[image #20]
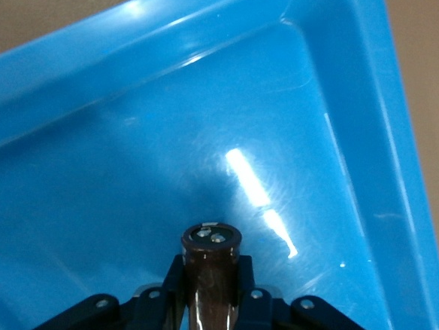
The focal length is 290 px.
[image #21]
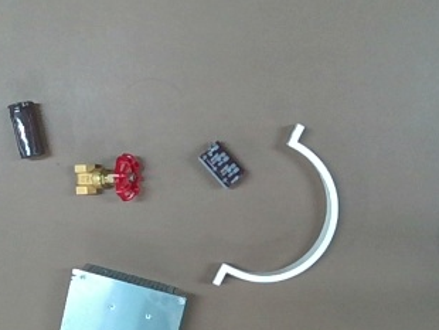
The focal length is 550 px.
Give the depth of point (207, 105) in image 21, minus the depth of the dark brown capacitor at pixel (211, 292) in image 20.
490 millimeters.
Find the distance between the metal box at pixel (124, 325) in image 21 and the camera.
593 millimeters.
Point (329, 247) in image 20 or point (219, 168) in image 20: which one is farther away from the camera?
Point (329, 247) in image 20.
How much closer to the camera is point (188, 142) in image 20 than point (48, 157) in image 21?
479 millimeters.
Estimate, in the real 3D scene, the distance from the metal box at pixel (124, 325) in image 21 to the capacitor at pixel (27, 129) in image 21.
243 millimeters.
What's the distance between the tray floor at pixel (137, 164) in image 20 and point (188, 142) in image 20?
27 millimeters.
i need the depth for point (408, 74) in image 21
623 millimeters.
